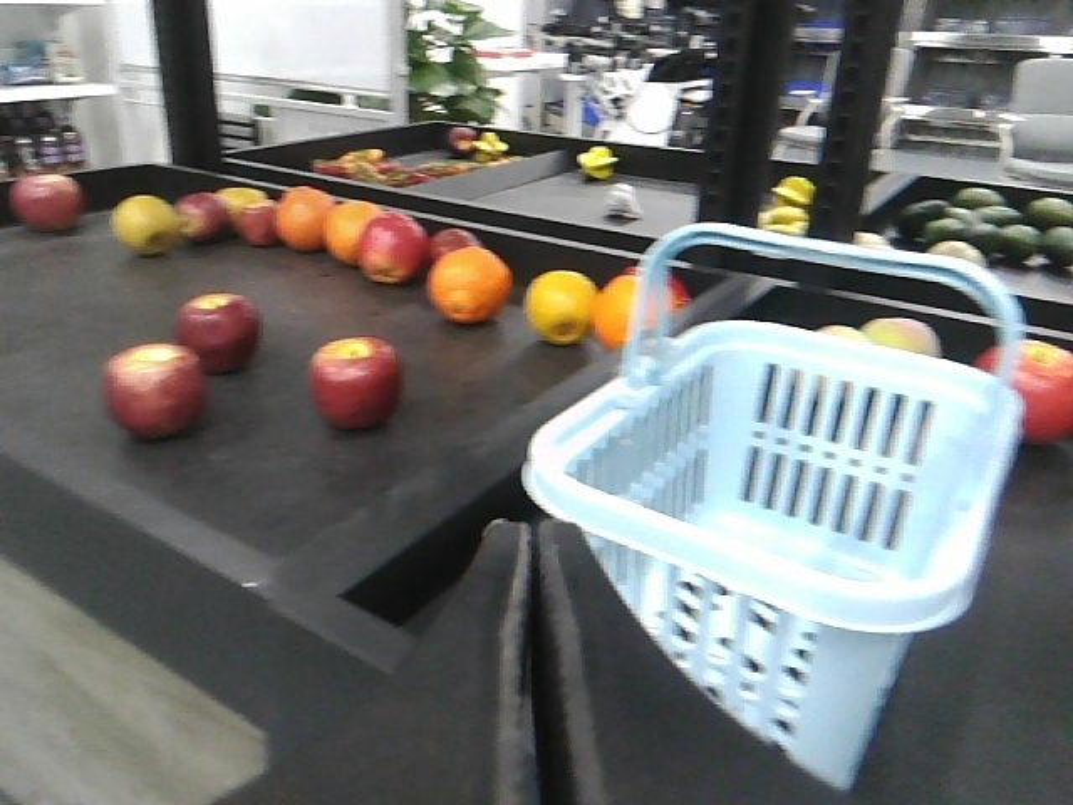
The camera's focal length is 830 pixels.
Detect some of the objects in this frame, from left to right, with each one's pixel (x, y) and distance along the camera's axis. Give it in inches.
red apple: [49, 202], 51.4 in
yellow fruit: [148, 225], 47.2 in
red apple: [153, 391], 26.8 in
red apple: [205, 215], 50.3 in
red apple: [222, 327], 32.1 in
yellow fruit: [237, 198], 52.4 in
red apple: [255, 222], 50.2 in
orange fruit: [302, 212], 48.9 in
orange fruit: [344, 223], 46.6 in
red apple: [354, 381], 27.8 in
red apple: [393, 247], 43.6 in
red apple: [443, 242], 44.2 in
red apple: [461, 140], 81.3 in
orange fruit: [468, 284], 38.0 in
yellow fruit: [557, 304], 35.9 in
white plastic basket: [782, 510], 23.5 in
green avocado: [912, 218], 54.3 in
green avocado: [976, 197], 58.6 in

